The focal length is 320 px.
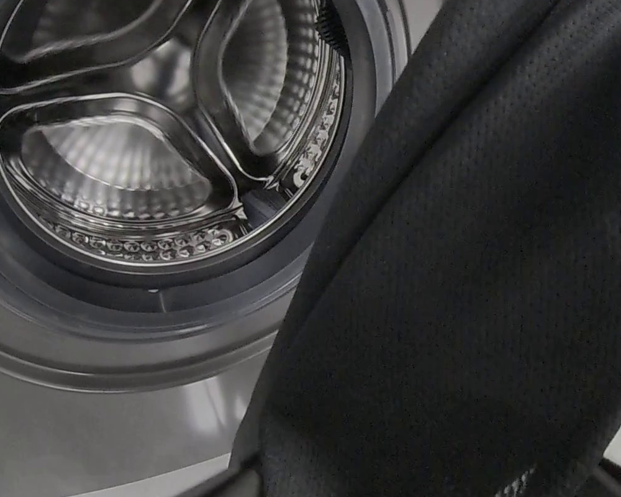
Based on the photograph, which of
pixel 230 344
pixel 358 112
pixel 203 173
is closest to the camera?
pixel 358 112

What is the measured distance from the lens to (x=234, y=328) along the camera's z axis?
340mm

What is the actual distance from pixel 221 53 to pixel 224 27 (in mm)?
37

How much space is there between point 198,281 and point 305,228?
123 millimetres

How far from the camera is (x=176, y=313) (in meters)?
0.290

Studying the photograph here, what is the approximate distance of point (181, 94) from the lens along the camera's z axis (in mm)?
449

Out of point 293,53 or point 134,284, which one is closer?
point 134,284

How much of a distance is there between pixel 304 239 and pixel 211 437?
0.319m

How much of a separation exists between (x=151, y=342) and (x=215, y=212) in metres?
0.320

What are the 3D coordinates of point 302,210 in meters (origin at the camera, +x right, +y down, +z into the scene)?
(-0.010, -0.042, 0.363)

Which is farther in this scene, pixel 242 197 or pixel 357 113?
pixel 242 197

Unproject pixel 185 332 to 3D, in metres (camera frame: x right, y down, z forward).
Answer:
(-0.120, 0.076, 0.305)

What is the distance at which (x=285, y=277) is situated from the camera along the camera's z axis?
0.326 m

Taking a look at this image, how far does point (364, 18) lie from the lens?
206mm

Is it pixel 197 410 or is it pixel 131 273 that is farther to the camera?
pixel 197 410

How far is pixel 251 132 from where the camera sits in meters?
0.537

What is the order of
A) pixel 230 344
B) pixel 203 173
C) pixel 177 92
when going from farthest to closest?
pixel 203 173 > pixel 177 92 > pixel 230 344

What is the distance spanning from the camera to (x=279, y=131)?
21.90 inches

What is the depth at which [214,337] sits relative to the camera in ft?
1.092

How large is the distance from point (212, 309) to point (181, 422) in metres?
0.182

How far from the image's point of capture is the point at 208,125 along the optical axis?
49.2cm

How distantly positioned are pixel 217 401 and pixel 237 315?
0.463 feet

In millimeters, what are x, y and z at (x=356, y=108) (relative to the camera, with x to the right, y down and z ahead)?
(37, -128, 284)
